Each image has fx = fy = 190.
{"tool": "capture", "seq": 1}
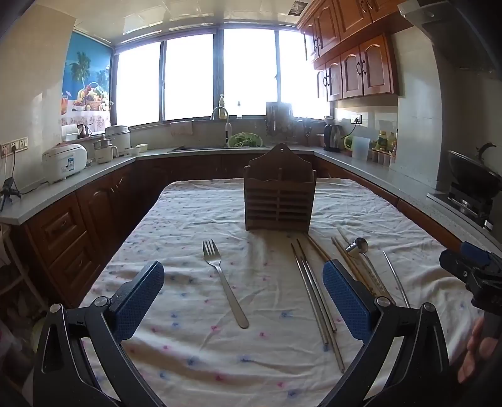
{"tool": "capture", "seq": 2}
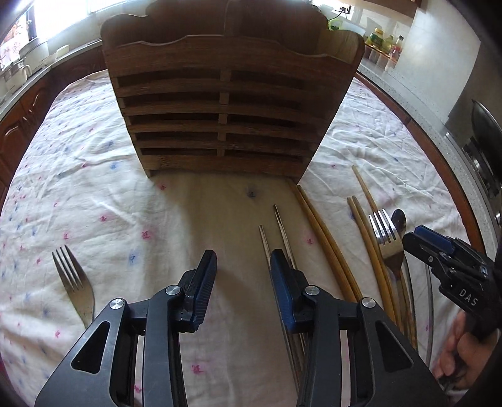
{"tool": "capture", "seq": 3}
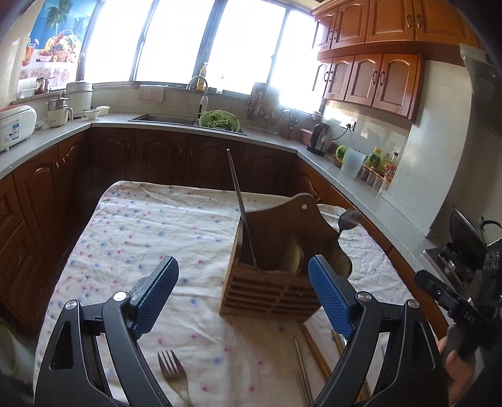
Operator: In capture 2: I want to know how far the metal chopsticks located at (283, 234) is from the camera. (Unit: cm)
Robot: About 14.5 centimetres.
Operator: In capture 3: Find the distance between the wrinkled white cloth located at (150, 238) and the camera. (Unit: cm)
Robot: About 34.8 centimetres.
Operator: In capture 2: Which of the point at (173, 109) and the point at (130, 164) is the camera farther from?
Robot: The point at (130, 164).
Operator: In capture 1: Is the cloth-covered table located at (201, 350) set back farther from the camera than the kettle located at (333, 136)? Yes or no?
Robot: No.
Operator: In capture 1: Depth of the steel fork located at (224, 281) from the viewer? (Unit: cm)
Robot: About 28.0 centimetres.
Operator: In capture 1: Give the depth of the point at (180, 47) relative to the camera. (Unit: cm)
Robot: About 161.5 centimetres.
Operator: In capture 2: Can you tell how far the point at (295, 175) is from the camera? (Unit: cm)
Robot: About 16.6 centimetres.
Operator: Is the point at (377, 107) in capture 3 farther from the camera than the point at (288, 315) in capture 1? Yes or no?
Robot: Yes.
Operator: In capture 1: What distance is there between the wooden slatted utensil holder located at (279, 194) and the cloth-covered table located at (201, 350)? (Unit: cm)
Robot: About 31.2 centimetres.
